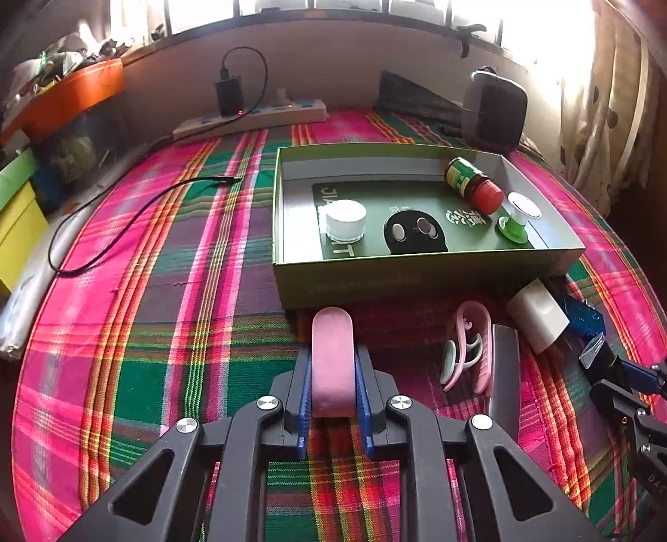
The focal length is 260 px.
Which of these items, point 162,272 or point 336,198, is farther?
point 336,198

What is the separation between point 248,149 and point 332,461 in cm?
33.4

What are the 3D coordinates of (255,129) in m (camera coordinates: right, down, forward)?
(-0.121, -0.224, 0.363)

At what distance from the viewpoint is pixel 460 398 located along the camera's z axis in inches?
4.34

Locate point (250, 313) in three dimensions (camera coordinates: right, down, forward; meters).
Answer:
(-0.046, 0.024, 0.142)

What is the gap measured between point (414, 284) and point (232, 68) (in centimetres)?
49.6

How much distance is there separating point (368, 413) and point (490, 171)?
288 mm

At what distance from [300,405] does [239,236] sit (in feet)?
0.47

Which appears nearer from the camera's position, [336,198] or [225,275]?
[225,275]

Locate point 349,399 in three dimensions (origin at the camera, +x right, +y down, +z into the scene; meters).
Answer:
(0.006, 0.050, 0.094)

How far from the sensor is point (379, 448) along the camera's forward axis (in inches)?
2.48

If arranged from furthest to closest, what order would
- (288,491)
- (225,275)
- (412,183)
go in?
(412,183)
(225,275)
(288,491)

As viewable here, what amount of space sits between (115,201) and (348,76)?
44.5cm

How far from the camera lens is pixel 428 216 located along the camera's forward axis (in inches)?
6.51

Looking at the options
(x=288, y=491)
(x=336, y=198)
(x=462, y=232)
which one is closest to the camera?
(x=288, y=491)

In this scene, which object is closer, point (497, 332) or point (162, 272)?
point (497, 332)

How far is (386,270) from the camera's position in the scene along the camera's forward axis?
0.13 m

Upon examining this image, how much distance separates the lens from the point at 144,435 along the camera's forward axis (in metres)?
0.09

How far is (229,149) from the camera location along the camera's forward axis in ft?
1.01

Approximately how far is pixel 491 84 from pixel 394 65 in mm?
210

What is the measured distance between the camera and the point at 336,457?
94mm

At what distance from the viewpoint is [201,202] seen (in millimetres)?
217

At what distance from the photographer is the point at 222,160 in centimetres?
28.3
